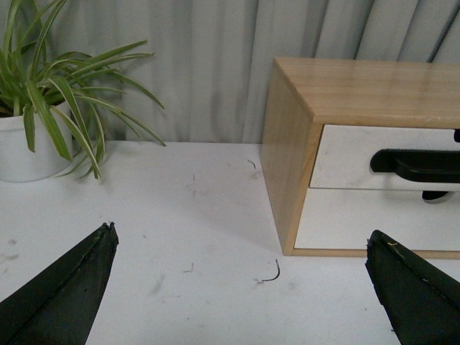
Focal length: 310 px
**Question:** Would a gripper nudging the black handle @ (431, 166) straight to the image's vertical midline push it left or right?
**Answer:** left

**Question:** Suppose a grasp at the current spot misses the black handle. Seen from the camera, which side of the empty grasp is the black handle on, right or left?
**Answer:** right

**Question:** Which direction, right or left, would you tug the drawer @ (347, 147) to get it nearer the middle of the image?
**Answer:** left

